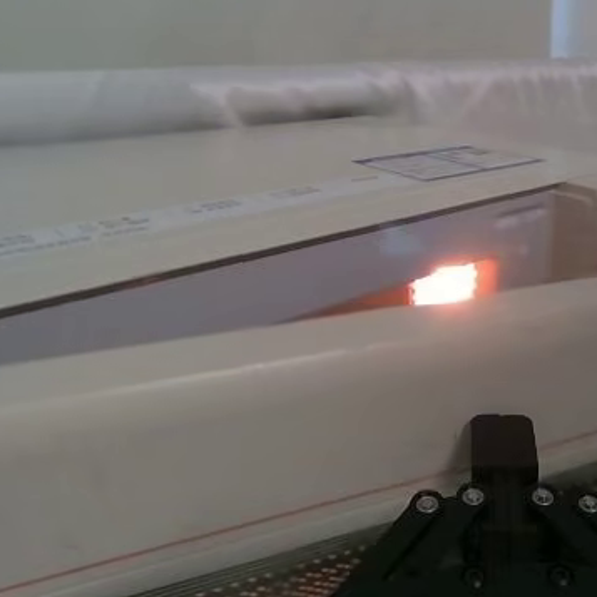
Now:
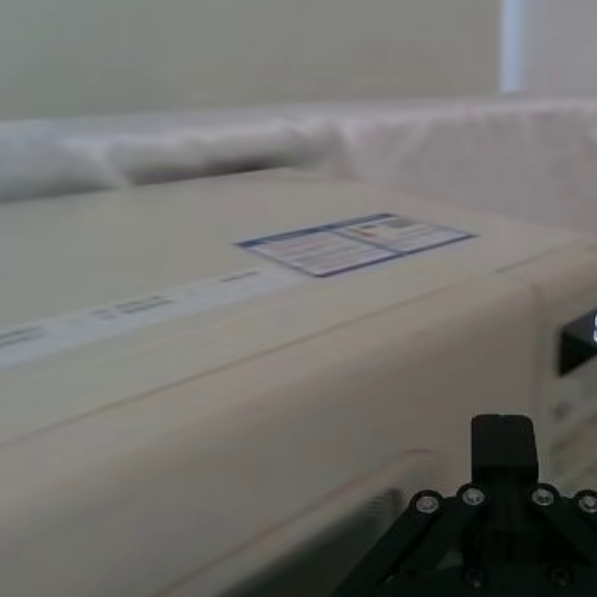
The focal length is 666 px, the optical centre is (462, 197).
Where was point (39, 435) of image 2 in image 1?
[269, 249]
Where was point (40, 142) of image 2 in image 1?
[176, 86]
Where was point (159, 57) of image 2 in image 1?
[256, 19]
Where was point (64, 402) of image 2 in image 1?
[275, 236]
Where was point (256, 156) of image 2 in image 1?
[344, 105]
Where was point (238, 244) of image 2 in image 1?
[357, 161]
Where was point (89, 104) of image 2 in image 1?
[199, 59]
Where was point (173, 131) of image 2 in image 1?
[277, 80]
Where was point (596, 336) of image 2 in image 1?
out of view
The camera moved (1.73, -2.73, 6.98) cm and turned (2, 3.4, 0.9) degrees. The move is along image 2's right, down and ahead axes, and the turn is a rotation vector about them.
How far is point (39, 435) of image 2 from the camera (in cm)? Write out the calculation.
Same point in image 1: (269, 249)
Lens distortion: too large to triangulate
Depth ≈ 14.7 cm
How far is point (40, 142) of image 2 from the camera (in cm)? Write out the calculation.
Same point in image 1: (176, 86)
Lens distortion: small
With the camera's turn undone = (176, 86) rotated by (-2, -3.4, -0.9) degrees = (128, 112)
Parallax in x = 128 - 40 = 88 px
Pixels from centre = 128 - 462 = -334 px
Depth = (focal length × move right - pixels from centre × move ahead) / parallax = (666 × 1.73 - (-334) × 6.98) / 88 = (1152.18 - (-2331.32)) / 88 = 3483.5 / 88 = 39.6 cm
